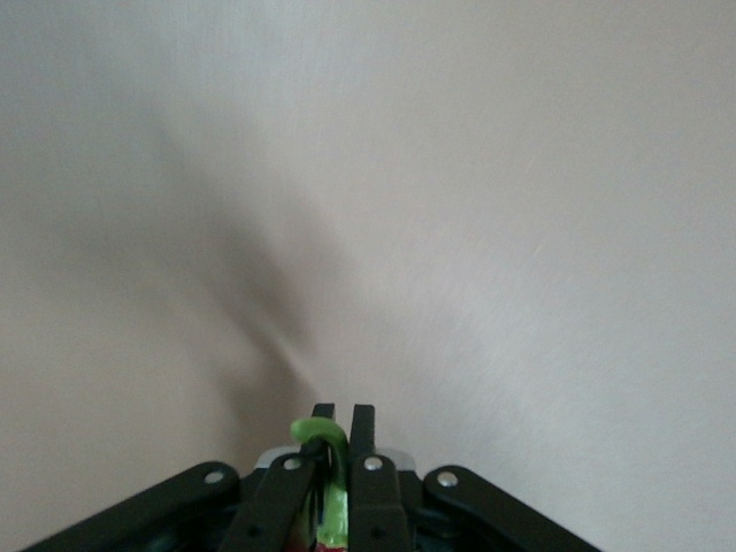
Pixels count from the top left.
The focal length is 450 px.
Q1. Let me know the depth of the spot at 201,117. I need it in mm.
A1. 189 mm

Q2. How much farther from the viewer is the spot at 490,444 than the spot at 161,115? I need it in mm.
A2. 47 mm

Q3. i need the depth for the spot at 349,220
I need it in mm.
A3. 204 mm

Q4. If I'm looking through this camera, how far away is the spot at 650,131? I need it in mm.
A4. 209 mm

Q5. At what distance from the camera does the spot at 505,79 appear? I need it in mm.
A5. 198 mm

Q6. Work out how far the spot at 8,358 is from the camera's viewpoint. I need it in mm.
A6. 200 mm

